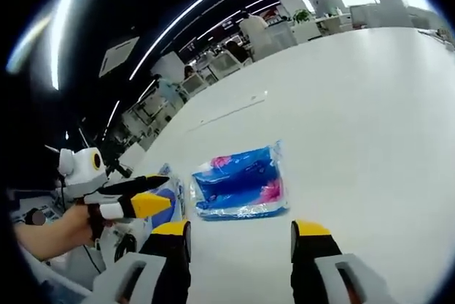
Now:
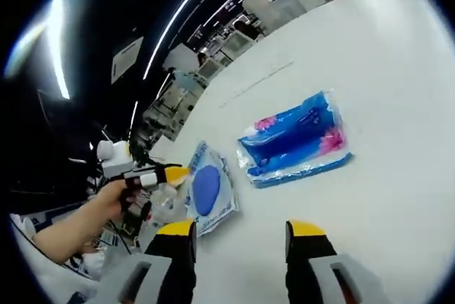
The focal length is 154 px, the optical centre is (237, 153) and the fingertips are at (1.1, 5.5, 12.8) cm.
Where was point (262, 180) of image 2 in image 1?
[208, 214]
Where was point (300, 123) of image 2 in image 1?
[245, 172]
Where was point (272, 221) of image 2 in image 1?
[215, 252]
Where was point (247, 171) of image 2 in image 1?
[196, 204]
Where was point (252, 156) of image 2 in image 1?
[202, 191]
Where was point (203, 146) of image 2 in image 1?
[166, 169]
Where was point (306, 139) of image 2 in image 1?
[250, 185]
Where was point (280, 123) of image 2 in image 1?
[233, 165]
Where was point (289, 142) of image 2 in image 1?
[236, 185]
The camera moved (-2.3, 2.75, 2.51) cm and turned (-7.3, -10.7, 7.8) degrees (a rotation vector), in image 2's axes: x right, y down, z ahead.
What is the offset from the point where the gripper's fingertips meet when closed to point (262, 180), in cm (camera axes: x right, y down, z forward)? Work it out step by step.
In image 1: (208, 214)
Lens distortion: too large to triangulate
Depth by eye: about 18.2 cm
Right of the camera = (x - centre x) * depth / focal length = (262 - 237) * 18.2 / 154 = 3.0 cm
Down from the camera = (y - centre y) * depth / focal length = (180 - 153) * 18.2 / 154 = 3.2 cm
Offset = (right, down, depth) - fingertips = (3.0, 3.2, 18.2) - (1.1, 5.5, 12.8) = (1.9, -2.3, 5.4) cm
If I closed now, would that point be between the fingertips? no
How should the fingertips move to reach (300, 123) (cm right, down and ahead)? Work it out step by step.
In image 1: (245, 172)
Lens distortion: too large to triangulate
Depth by eye: about 15.4 cm
Right of the camera: about 6.7 cm
Down from the camera: about -3.1 cm
Offset = (right, down, depth) - fingertips = (6.7, -3.1, 15.4) - (1.1, 5.5, 12.8) = (5.6, -8.6, 2.6) cm
If I closed now, would that point be between the fingertips? no
